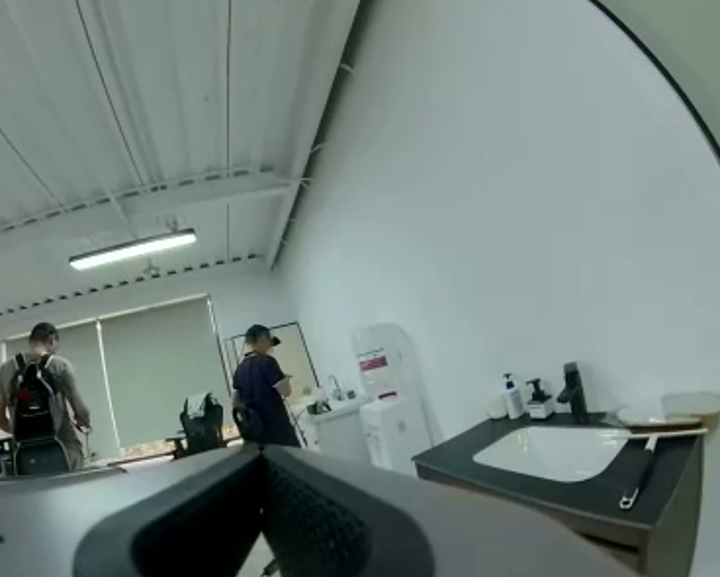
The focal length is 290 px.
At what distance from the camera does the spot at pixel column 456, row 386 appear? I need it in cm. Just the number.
147.5

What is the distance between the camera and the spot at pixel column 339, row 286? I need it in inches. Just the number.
98.4

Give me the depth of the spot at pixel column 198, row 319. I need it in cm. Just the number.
350.0

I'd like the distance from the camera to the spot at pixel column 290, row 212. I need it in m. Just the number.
2.911

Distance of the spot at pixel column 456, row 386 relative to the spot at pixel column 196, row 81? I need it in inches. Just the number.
86.6

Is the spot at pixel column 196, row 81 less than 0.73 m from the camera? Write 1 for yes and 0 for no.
0

